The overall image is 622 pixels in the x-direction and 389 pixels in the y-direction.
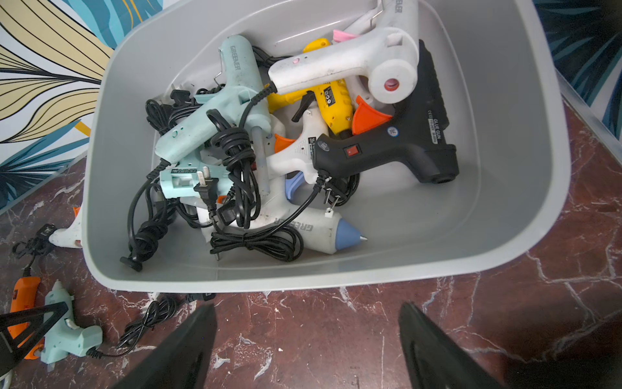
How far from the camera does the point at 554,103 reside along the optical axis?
144 millimetres

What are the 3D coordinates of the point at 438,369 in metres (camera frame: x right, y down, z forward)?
(0.042, 0.053, 0.069)

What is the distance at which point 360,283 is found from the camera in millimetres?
160

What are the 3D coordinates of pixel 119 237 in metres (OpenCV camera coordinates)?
(-0.241, 0.056, 0.283)

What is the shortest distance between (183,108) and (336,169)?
27.4cm

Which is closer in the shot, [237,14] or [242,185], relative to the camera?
[242,185]

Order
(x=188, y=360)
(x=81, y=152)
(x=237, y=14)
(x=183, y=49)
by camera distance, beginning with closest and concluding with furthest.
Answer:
(x=188, y=360)
(x=237, y=14)
(x=183, y=49)
(x=81, y=152)

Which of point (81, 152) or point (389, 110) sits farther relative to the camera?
point (81, 152)

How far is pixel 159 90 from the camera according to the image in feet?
1.175

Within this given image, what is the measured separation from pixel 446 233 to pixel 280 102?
0.777 ft

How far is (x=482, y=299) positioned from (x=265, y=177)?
23.9 cm

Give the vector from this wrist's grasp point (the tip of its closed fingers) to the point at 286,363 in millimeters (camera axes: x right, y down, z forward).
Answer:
(-22, 135, 157)

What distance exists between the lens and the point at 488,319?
206mm

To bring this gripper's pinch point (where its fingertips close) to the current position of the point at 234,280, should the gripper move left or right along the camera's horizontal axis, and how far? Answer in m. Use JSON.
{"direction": "left", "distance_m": 0.062}

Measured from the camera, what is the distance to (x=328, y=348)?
0.795ft

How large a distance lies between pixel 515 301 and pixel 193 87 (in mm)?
486

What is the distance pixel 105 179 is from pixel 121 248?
0.292 feet

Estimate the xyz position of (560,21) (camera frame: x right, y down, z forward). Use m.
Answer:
(0.283, -0.175, 0.241)

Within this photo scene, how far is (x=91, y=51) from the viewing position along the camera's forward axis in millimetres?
326

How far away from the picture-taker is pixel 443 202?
225mm

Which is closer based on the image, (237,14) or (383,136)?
(383,136)

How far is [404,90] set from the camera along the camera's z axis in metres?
0.192

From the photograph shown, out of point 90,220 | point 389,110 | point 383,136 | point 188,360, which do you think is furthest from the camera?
point 90,220

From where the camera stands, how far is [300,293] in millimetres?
263

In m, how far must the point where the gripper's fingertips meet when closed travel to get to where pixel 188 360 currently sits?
0.046

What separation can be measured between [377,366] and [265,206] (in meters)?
0.196

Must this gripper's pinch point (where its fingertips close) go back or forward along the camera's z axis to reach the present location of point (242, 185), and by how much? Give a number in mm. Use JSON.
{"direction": "forward", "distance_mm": 113}
